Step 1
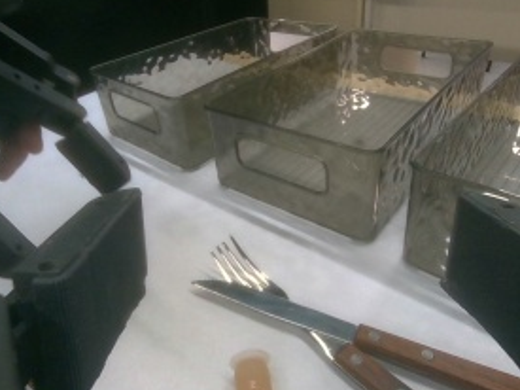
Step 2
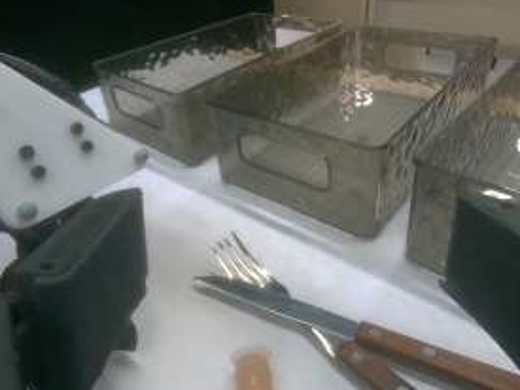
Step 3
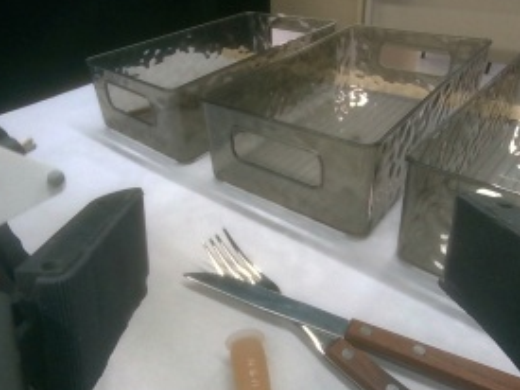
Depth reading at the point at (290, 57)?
16 in

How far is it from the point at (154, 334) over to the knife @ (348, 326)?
4 in

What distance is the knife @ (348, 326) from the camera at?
9 in

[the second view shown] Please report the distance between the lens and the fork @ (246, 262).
11 in

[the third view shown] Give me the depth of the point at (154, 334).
9 in

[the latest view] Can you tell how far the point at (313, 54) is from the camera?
17 in

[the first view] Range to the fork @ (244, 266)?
11 in

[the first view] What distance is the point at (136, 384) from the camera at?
9 in

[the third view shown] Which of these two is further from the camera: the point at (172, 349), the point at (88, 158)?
The point at (88, 158)

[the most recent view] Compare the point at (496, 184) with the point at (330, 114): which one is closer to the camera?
The point at (496, 184)

